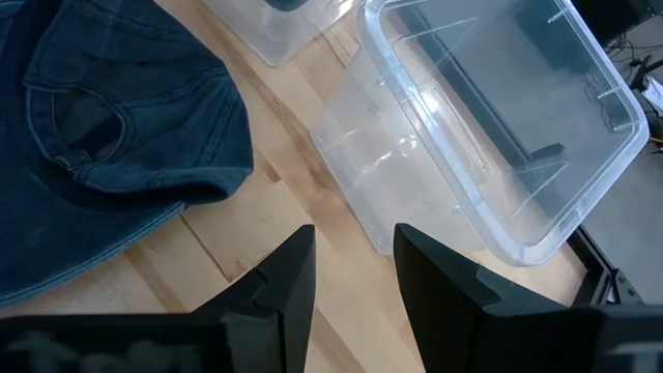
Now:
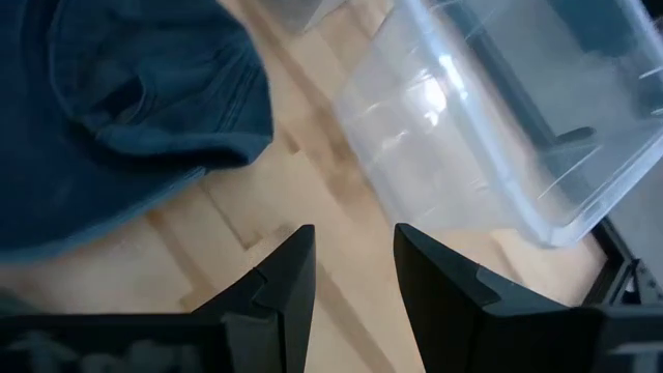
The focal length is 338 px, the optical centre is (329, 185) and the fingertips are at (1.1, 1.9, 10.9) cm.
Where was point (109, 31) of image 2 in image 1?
[86, 72]
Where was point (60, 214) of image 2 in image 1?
[35, 257]
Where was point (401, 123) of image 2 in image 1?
[378, 148]
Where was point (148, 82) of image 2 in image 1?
[127, 119]
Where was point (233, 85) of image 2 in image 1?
[211, 120]
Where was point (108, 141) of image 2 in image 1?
[85, 180]
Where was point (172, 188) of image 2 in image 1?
[151, 225]
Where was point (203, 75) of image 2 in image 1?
[182, 110]
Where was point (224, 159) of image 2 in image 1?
[203, 193]
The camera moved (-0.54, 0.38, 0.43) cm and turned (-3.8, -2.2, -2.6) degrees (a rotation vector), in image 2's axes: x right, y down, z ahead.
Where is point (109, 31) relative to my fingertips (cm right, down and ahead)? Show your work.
Match in image 1: (86, 72)
Lens distortion: small
Corrected for the turn = (86, 72) rotated by (3.8, 2.2, 2.6) degrees = (105, 39)
Parallax in y = 39 - 31 = 8 px, too small to triangulate
Estimated depth ≈ 23.7 cm
Right of the camera ≈ -15.7 cm
Down from the camera ≈ -11.0 cm
From the fingertips = (right, down, depth) - fingertips = (-15.7, -11.0, 23.7) - (1.1, 1.9, 10.9) = (-16.8, -12.9, 12.8) cm
Would the fingertips close on that exact spot? no
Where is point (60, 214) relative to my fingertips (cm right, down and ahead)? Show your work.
Match in image 1: (35, 257)
Lens distortion: small
Corrected for the turn = (35, 257) rotated by (3.8, 2.2, 2.6) degrees = (58, 219)
Parallax in y = 219 - 214 = 5 px, too small to triangulate
Estimated depth ≈ 19.6 cm
Right of the camera ≈ -15.9 cm
Down from the camera ≈ 1.7 cm
From the fingertips = (right, down, depth) - fingertips = (-15.9, 1.7, 19.6) - (1.1, 1.9, 10.9) = (-17.0, -0.2, 8.7) cm
Would the fingertips close on that exact spot? no
